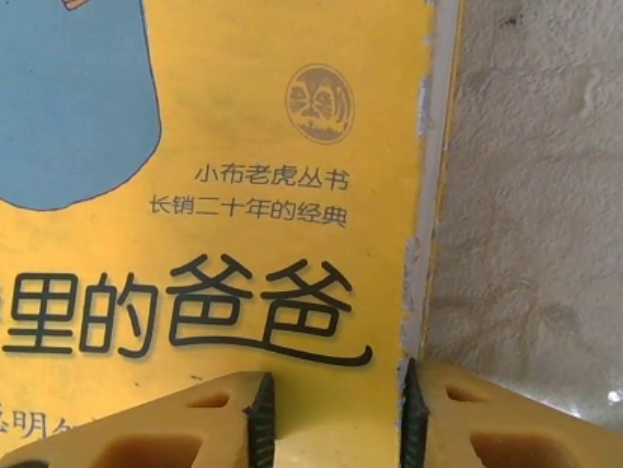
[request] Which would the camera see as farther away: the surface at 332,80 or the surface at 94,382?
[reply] The farther one is the surface at 94,382.
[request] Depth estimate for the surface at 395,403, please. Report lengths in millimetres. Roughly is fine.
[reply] It's 87 millimetres away.
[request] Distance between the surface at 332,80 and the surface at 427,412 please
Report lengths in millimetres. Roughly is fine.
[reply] About 43 millimetres.
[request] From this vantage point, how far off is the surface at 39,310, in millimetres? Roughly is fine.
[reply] That's 99 millimetres.
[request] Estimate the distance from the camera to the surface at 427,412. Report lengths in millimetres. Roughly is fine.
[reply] The camera is 76 millimetres from the surface at 427,412.
